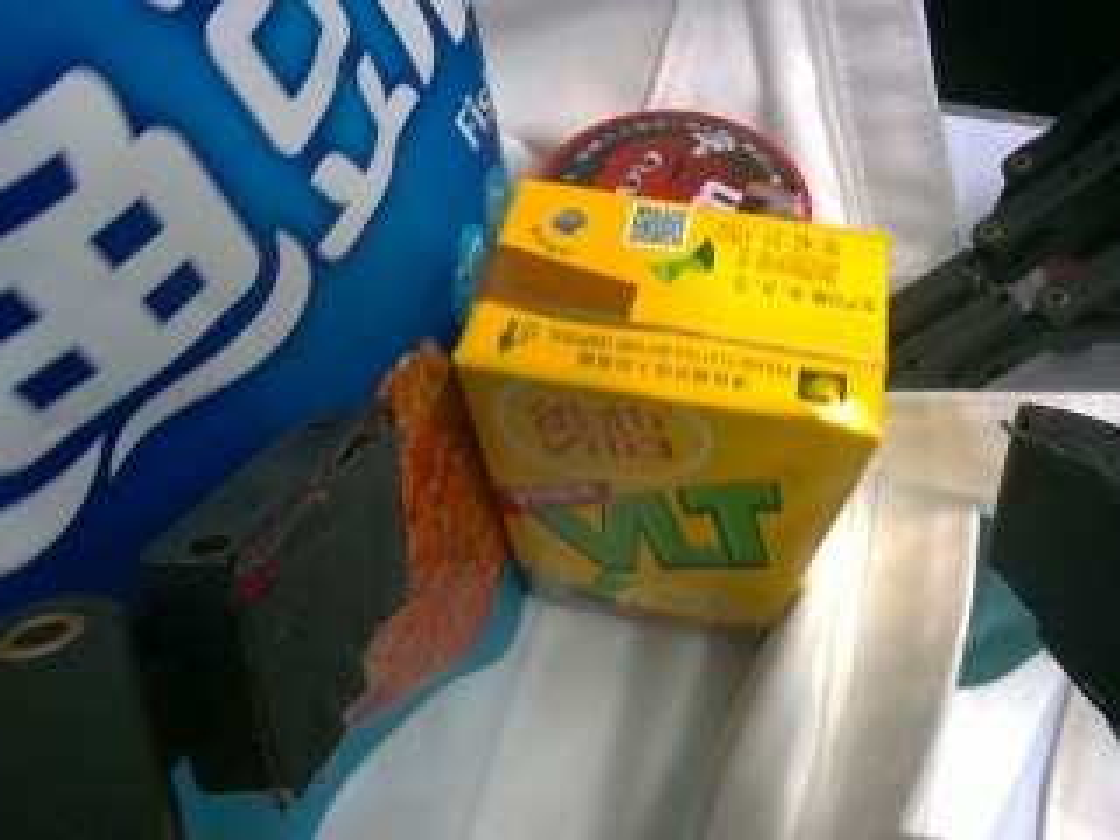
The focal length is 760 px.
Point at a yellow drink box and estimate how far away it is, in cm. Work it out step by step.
Pixel: (680, 411)
Edge pixels: (459, 376), (881, 442)
Apparent size = sqrt((881 - 459)**2 + (442 - 376)**2) = 427 px
Physical size ~ 6.3 cm
Distance = focal length * physical size / apparent size = 760 * 6.3 / 427 = 11.2 cm
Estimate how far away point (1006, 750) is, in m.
0.174
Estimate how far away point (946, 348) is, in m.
0.191
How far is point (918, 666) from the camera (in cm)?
14.3
